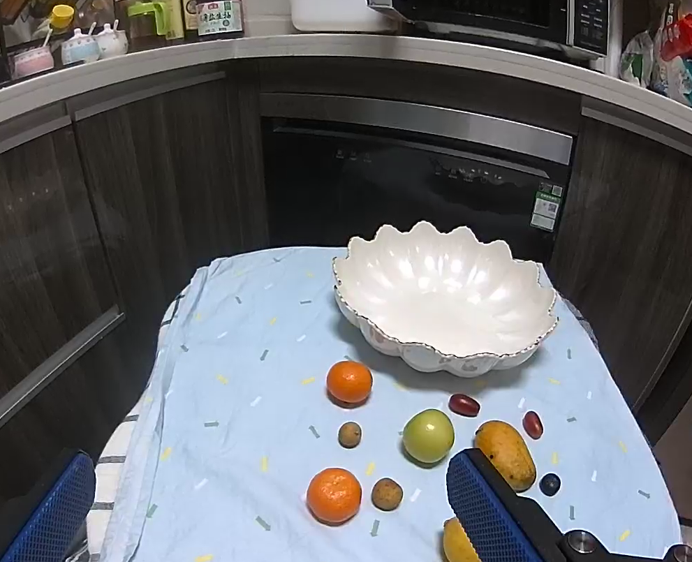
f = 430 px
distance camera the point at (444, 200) Approximately 30.0 in.
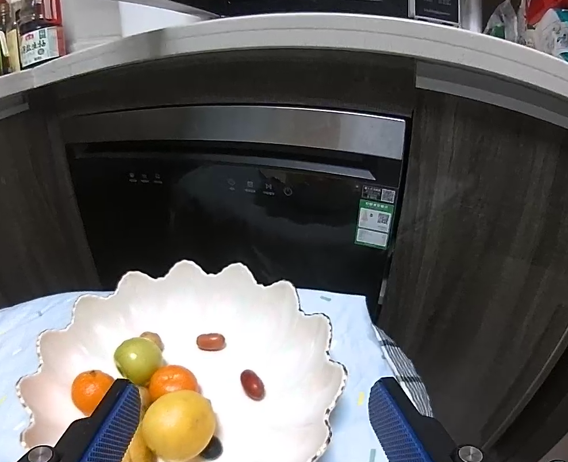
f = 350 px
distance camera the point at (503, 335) Approximately 17.8 in.
